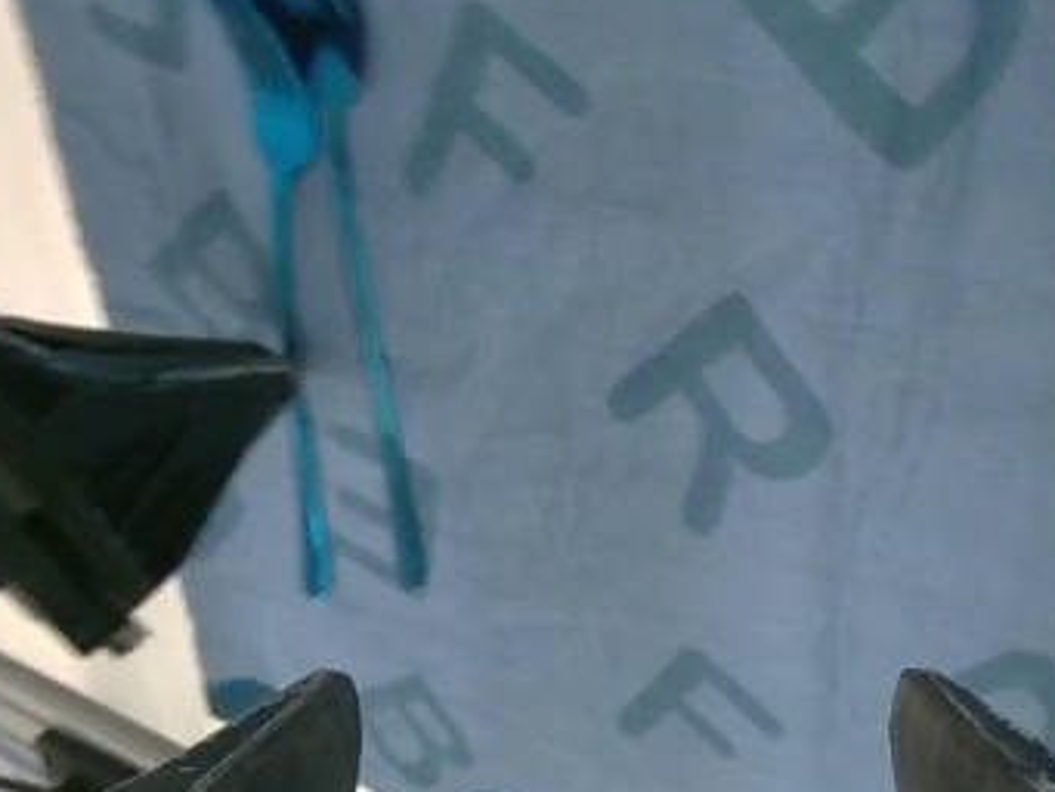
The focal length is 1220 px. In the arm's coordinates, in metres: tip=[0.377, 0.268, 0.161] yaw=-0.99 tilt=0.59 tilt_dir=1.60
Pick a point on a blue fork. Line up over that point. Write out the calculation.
Blue fork: at (286, 106)
Spot straight below the gripper: (963, 302)
Gap right in the image ≈ -0.182 m
Gap up in the image ≈ 0.016 m
Image right, in the arm's axes = (cos(yaw), sin(yaw)) = (cos(-0.99), sin(-0.99)) = (0.549, -0.836)
Image up, in the arm's axes = (-sin(yaw), cos(yaw)) = (0.836, 0.549)
Move = gap right · image right + gap up · image up = -0.182 · (0.549, -0.836) + 0.016 · (0.836, 0.549) = (-0.087, 0.161) m
New position = tip + move = (0.377, 0.268) + (-0.087, 0.161) = (0.290, 0.429) m
Distance to move = √((-0.087)² + 0.161²) = 0.183 m
Already lined up (within 0.02 m)? 0.183 ≥ 0.02, so no
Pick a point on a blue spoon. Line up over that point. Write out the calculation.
Blue spoon: at (314, 10)
Spot straight below the gripper: (963, 302)
Gap right in the image ≈ -0.167 m
Gap up in the image ≈ 0.041 m
Image right, in the arm's axes = (cos(yaw), sin(yaw)) = (cos(-0.99), sin(-0.99)) = (0.549, -0.836)
Image up, in the arm's axes = (-sin(yaw), cos(yaw)) = (0.836, 0.549)
Move = gap right · image right + gap up · image up = -0.167 · (0.549, -0.836) + 0.041 · (0.836, 0.549) = (-0.057, 0.162) m
New position = tip + move = (0.377, 0.268) + (-0.057, 0.162) = (0.320, 0.430) m
Distance to move = √((-0.057)² + 0.162²) = 0.172 m
Already lined up (within 0.02 m)? 0.172 ≥ 0.02, so no
